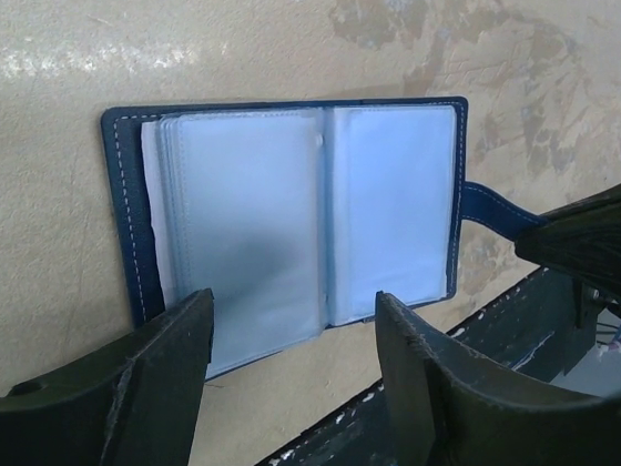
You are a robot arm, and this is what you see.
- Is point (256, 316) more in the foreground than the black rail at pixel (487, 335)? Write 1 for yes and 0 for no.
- 1
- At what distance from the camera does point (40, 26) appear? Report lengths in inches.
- 4.7 in or so.
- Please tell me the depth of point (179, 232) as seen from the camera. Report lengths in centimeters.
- Estimated at 14.5 cm.
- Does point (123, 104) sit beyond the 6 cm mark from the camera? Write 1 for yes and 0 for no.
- 1
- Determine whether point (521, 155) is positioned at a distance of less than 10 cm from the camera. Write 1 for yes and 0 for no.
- 0
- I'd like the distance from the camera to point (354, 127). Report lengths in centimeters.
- 17.9 cm or so.
